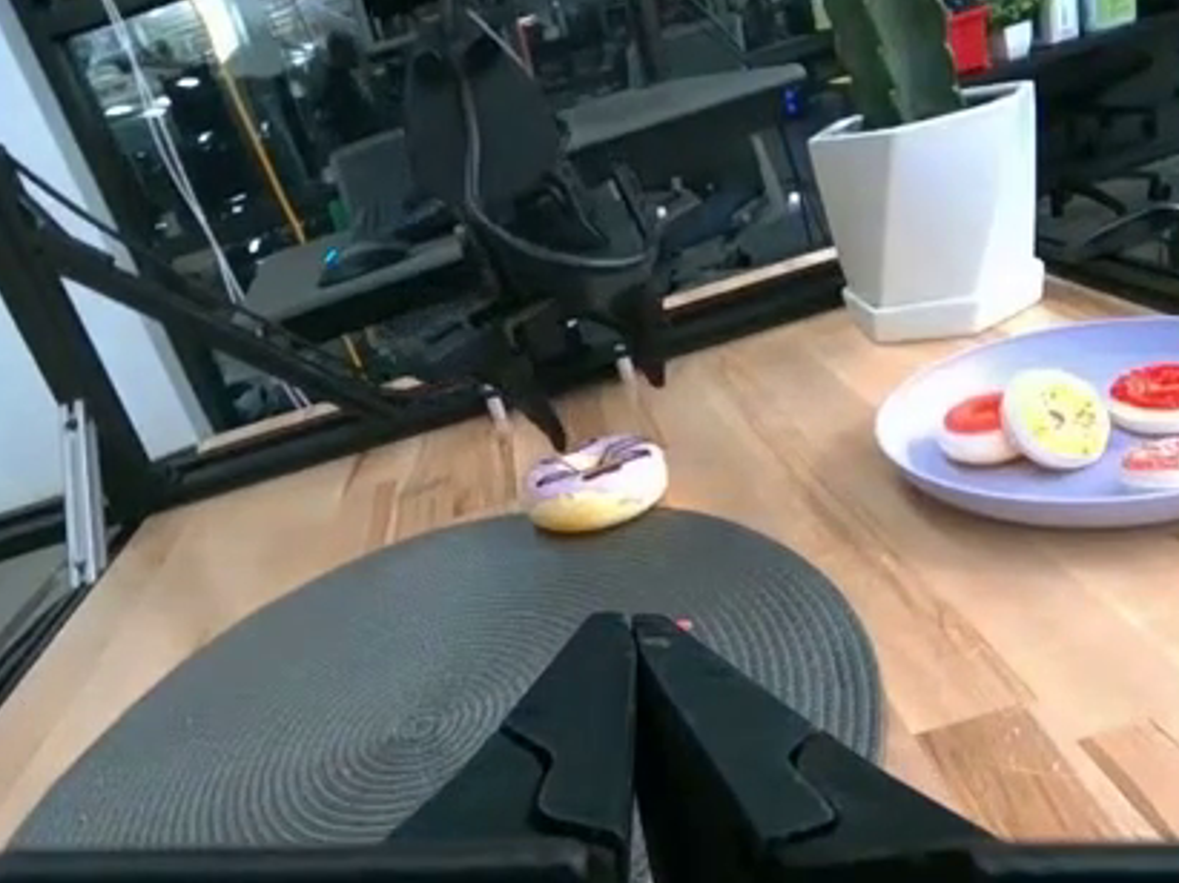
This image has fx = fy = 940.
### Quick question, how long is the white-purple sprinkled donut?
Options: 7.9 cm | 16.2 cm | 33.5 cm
7.9 cm

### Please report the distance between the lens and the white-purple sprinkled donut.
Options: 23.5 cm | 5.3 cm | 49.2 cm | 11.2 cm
49.2 cm

